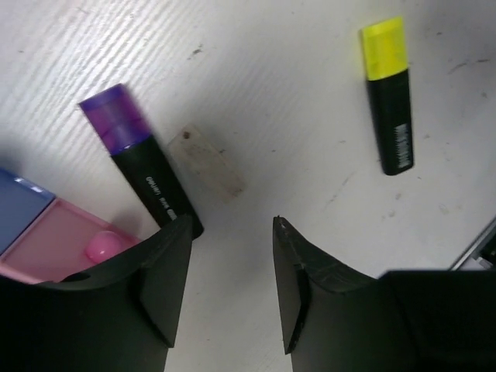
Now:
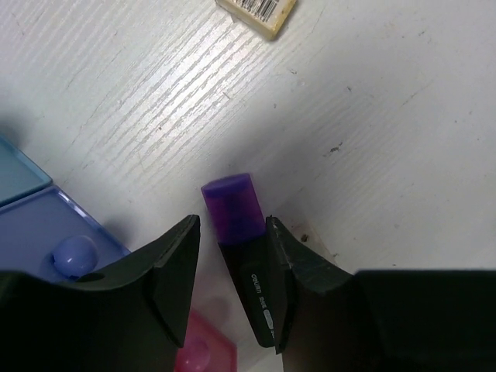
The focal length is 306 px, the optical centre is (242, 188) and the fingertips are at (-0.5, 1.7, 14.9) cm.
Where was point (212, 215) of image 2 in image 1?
[96, 127]
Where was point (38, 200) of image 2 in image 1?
out of view
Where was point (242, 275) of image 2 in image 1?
[138, 180]
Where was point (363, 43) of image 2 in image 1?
out of view
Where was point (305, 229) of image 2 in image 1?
[187, 128]
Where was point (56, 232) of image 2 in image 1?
out of view
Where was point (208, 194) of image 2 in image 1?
[86, 108]
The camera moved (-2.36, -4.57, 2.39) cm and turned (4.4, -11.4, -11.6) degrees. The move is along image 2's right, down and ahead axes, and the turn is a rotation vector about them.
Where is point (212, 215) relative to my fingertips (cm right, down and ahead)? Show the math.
Same point in image 1: (96, 127)
Lens distortion: small
With the camera's turn undone = (96, 127) rotated by (-4.4, 11.4, 11.6) degrees = (178, 134)
Parallax in y = 134 - 215 = -81 px
Pixels from centre = 134 - 188 = -54 px
Depth = (focal length · move down - pixels from centre · move ahead) / parallax = (306 · (-4.57) - (-54) · 2.39) / (-81) = (-1398.42 - (-129.06)) / (-81) = -1269.36 / (-81) = 15.7 cm
Right of the camera = (x - centre x) · depth / focal length = (212 - 242) · 15.7 / 306 = -1.5 cm
Down from the camera = (y - centre y) · depth / focal length = (215 - 188) · 15.7 / 306 = 1.4 cm
Offset = (right, down, depth) - fingertips = (-1.5, 1.4, 15.7) - (-0.5, 1.7, 14.9) = (-1.0, -0.3, 0.8) cm
If I closed now, would that point be between the fingertips? maybe
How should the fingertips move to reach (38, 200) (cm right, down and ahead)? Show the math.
Same point in image 1: out of view, so can't triangulate
Depth by eye ≈ 15.0 cm
Right of the camera = (x - centre x) · depth / focal length = (38 - 242) · 15.0 / 306 = -10.0 cm
Down from the camera = (y - centre y) · depth / focal length = (200 - 188) · 15.0 / 306 = 0.6 cm
Offset = (right, down, depth) - fingertips = (-10.0, 0.6, 15.0) - (-0.5, 1.7, 14.9) = (-9.5, -1.1, 0.1) cm
If I closed now, would that point be between the fingertips? no
